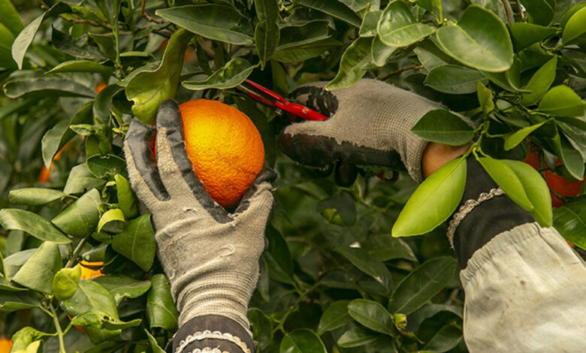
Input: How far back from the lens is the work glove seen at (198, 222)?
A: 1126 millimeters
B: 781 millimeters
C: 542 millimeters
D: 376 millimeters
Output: B
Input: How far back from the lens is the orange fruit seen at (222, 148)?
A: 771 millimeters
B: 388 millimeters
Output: A
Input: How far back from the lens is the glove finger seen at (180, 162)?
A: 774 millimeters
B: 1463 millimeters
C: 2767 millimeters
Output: A
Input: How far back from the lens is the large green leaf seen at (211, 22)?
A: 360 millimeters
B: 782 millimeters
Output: B
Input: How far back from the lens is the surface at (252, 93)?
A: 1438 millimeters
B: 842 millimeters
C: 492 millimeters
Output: B
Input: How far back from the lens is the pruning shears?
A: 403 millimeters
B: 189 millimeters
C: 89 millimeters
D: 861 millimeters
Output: D
